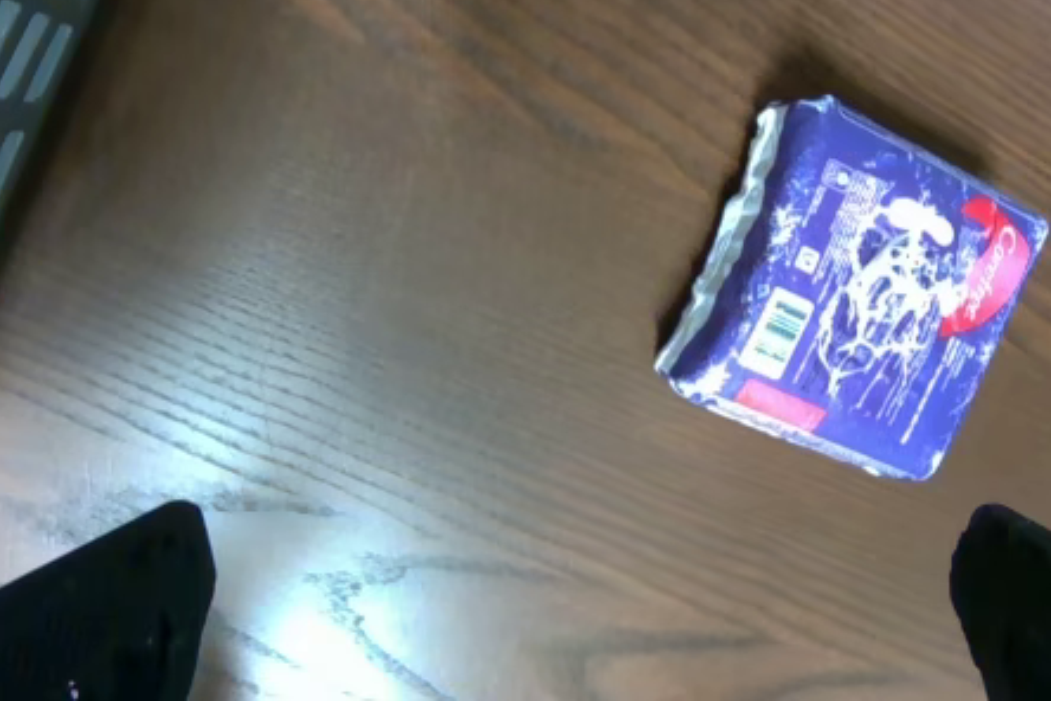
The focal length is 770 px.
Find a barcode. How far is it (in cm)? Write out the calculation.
Position in the image: (775, 337)
Edges: (757, 373), (796, 295)
Size in the image = √((796 − 757)² + (373 − 295)²) = 87 px
True size ≈ 3.4 cm
Depth = focal length × true size / size in the image = 770 × 3.4 / 87 = 30.1 cm
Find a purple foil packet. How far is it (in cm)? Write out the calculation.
Position in the image: (834, 344)
Edges: (784, 438), (915, 147)
Size in the image = √((915 − 784)² + (438 − 147)²) = 319 px
True size ≈ 12.6 cm
Depth = focal length × true size / size in the image = 770 × 12.6 / 319 = 30.4 cm
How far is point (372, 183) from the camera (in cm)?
30.7
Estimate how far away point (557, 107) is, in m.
0.320
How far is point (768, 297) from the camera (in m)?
0.293
